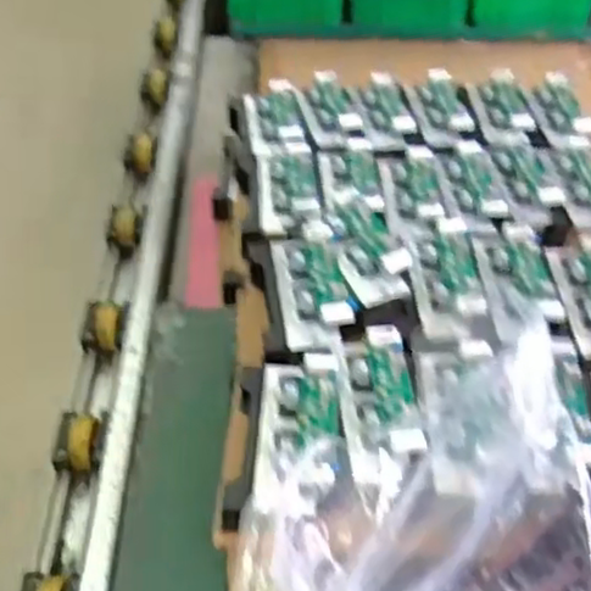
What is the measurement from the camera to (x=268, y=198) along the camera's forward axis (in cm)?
83.6

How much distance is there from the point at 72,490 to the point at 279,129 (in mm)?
423

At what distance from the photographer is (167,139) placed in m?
1.007

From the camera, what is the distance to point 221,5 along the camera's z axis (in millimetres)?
1310

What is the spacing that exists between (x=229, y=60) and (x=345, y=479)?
805mm

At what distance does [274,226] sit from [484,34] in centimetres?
61.7

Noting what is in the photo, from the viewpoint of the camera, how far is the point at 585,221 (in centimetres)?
83.8

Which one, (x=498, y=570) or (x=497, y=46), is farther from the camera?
(x=497, y=46)

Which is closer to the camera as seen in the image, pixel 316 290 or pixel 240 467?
pixel 240 467

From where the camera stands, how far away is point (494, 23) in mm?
1220

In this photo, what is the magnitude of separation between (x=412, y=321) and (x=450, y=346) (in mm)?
49

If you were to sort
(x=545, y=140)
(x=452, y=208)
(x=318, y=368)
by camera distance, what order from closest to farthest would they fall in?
(x=318, y=368)
(x=452, y=208)
(x=545, y=140)

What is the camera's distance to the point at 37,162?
45.54 inches

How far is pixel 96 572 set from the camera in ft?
2.082

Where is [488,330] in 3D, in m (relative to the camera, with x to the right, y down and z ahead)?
(0.153, 0.028, 0.673)

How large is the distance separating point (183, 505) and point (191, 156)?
52.4cm

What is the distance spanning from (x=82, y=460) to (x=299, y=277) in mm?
251

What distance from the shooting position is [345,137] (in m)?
0.911

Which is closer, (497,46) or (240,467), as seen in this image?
(240,467)

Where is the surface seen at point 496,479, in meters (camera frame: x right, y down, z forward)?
(0.130, 0.119, 0.550)

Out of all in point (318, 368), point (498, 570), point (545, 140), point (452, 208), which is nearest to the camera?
point (498, 570)

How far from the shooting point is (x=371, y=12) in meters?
1.232

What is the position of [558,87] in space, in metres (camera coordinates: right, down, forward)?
(0.307, -0.243, 0.975)
